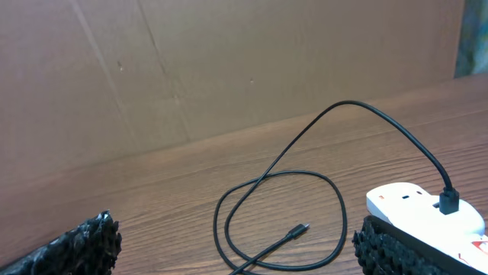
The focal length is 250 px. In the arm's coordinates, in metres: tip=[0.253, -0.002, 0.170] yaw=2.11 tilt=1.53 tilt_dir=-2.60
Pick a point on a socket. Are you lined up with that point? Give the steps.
Socket: at (423, 206)
Spot straight below the gripper: below the image
Gap right in the image ≈ 0.148 m
Gap up in the image ≈ 0.114 m
Image right, in the arm's axes = (cos(yaw), sin(yaw)) = (cos(2.11), sin(2.11)) = (-0.513, 0.858)
Image up, in the arm's axes = (-sin(yaw), cos(yaw)) = (-0.858, -0.513)
Move = gap right × image right + gap up × image up = 0.148 × (-0.513, 0.858) + 0.114 × (-0.858, -0.513) = (-0.174, 0.069) m
Target = tip + move = (0.253, -0.002) + (-0.174, 0.069) = (0.079, 0.067) m
Length of the move = √((-0.174)² + 0.069²) = 0.187 m
Lined up (within 0.02 m)? 0.187 ≥ 0.02, so no
